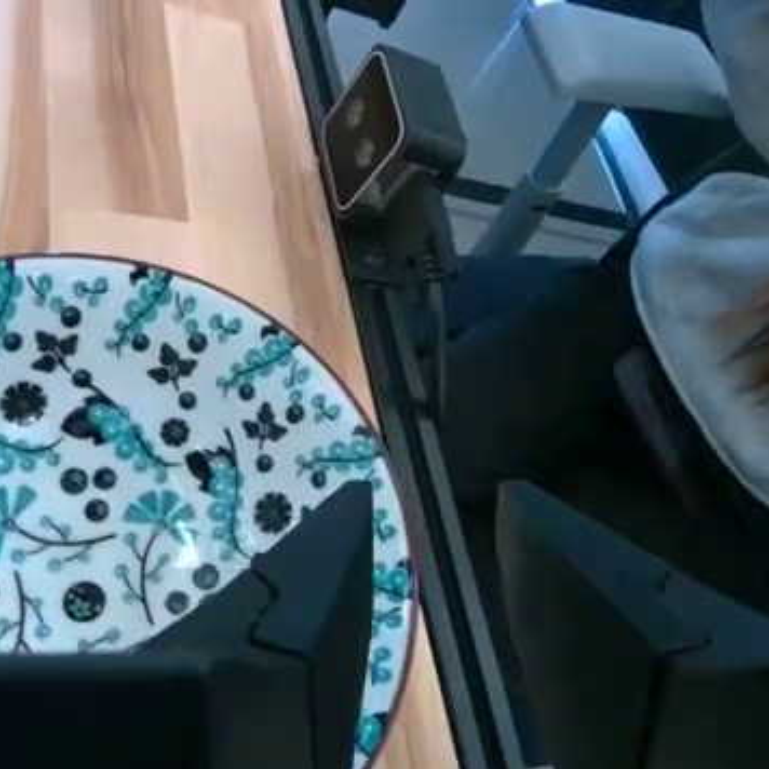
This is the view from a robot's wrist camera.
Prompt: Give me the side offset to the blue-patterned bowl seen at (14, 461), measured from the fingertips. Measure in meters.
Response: 0.085 m left

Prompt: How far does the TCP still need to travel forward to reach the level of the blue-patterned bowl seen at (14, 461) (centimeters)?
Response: approx. 3.3 cm

